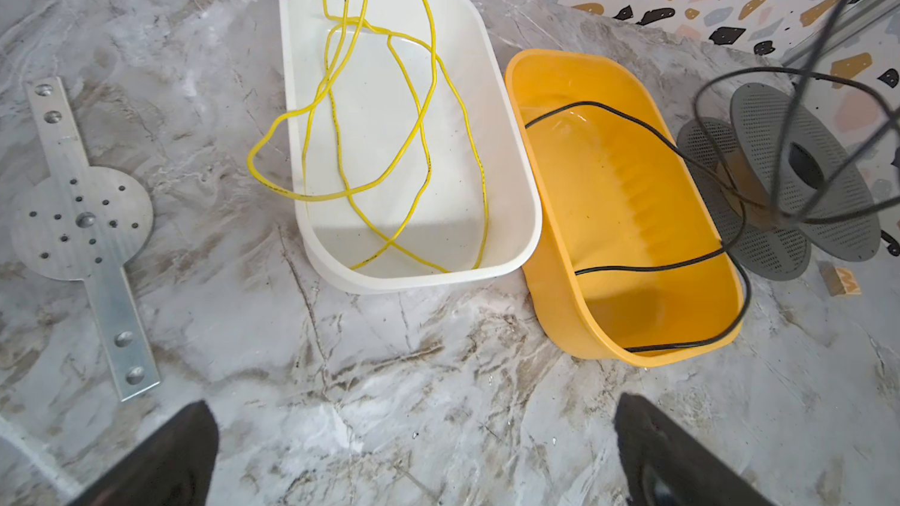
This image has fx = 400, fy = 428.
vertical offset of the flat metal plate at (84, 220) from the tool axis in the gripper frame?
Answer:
0.030 m down
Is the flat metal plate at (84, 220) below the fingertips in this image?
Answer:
no
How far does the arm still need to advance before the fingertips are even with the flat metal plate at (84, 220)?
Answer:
~0.148 m
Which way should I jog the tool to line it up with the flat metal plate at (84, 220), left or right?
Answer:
left
